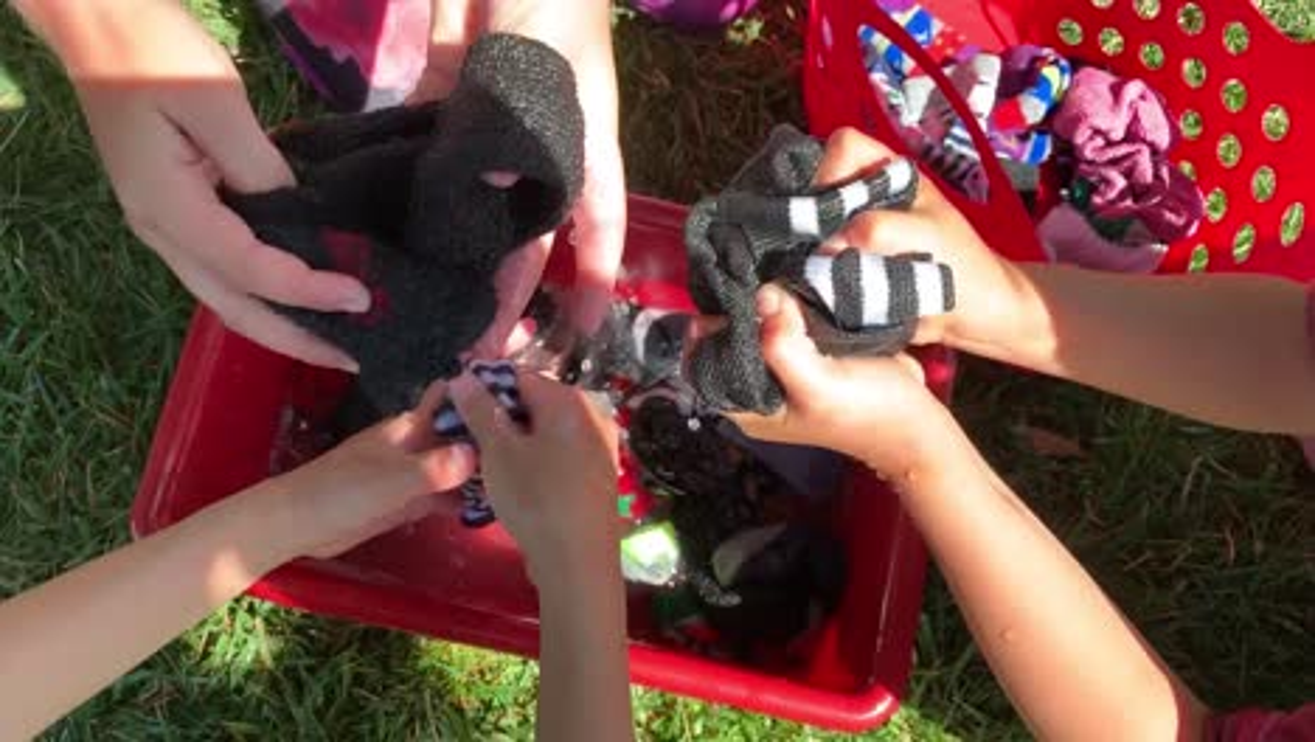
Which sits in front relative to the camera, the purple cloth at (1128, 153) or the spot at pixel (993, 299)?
the spot at pixel (993, 299)
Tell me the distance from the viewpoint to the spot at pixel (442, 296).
123 centimetres
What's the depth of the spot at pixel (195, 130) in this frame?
118 centimetres
